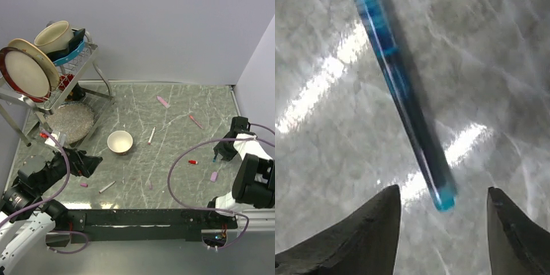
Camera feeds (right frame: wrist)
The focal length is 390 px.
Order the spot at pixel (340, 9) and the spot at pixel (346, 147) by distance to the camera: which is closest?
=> The spot at pixel (340, 9) is in front.
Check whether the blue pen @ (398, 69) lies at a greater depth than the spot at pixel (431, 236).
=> nope
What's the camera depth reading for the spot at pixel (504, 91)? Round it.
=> Somewhere near 15 centimeters.
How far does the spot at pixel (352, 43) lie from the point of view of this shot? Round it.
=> 16 centimeters from the camera.
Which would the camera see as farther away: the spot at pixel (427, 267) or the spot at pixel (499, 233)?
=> The spot at pixel (427, 267), by depth.
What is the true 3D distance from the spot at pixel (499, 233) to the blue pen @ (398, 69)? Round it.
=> Close to 8 centimeters.
